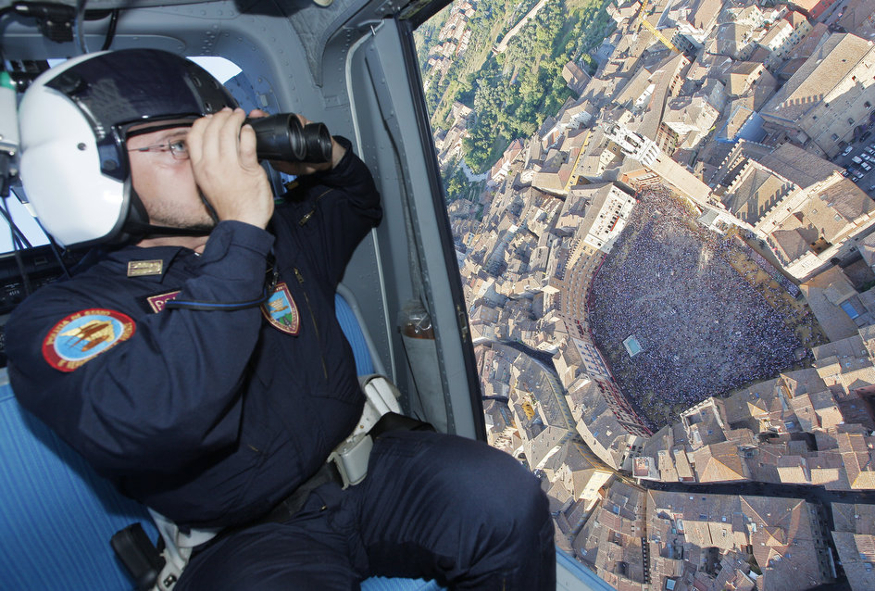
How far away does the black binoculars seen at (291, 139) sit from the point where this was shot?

0.765 meters

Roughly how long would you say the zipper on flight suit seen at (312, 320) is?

0.193 meters

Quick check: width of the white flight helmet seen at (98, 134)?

0.283 meters

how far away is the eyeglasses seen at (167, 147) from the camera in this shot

0.782 meters

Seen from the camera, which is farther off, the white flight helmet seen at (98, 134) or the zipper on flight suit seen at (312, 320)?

the zipper on flight suit

